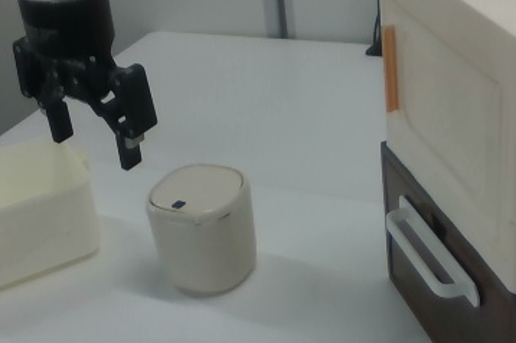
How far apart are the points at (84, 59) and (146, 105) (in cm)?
6.6
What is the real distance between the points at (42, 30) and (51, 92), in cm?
8.6
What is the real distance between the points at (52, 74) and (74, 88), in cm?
2.6
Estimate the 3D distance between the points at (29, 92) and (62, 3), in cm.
12.7
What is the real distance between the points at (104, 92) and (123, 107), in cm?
3.5
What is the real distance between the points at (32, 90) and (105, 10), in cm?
13.5
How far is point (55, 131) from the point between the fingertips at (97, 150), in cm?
4.7
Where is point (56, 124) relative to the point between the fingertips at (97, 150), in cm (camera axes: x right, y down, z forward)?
-4.0, -2.6, 0.6
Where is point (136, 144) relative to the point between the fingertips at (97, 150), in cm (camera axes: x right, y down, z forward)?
4.3, -0.1, -4.3
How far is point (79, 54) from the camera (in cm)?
74.0
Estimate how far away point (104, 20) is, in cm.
74.4
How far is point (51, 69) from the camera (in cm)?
78.0
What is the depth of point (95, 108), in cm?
77.5
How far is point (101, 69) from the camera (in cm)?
75.6
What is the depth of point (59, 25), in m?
0.72
